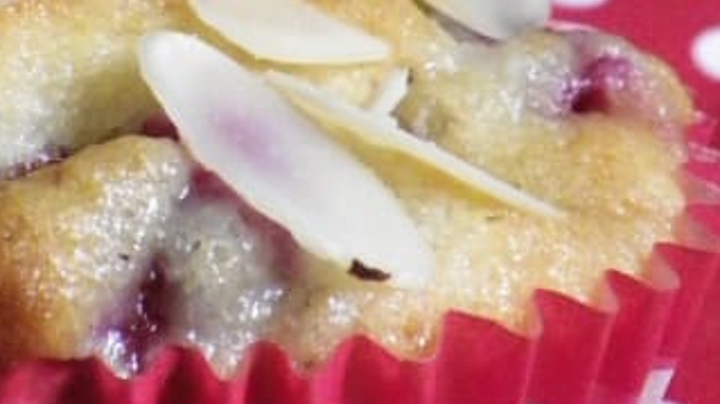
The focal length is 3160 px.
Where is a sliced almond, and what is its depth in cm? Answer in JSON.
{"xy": [283, 161], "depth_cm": 18.1}
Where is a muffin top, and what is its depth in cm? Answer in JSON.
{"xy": [168, 118], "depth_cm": 18.4}
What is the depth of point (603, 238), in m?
0.185
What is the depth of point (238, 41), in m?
0.188
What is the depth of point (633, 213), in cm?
18.8
